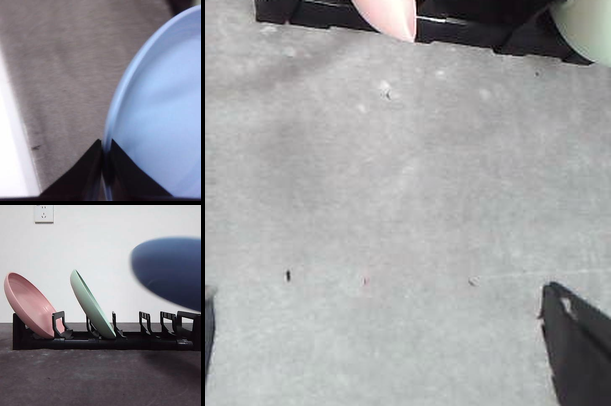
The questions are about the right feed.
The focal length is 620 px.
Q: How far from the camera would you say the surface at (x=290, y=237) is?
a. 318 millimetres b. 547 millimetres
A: a
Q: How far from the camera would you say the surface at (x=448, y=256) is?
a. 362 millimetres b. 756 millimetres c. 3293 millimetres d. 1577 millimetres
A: a
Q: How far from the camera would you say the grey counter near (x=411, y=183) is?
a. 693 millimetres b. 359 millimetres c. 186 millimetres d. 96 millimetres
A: b
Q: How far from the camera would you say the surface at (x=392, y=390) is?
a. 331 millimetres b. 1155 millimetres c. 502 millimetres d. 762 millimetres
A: a
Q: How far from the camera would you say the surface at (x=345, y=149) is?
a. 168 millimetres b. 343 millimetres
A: b
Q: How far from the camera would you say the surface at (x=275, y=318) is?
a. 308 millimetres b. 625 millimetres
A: a
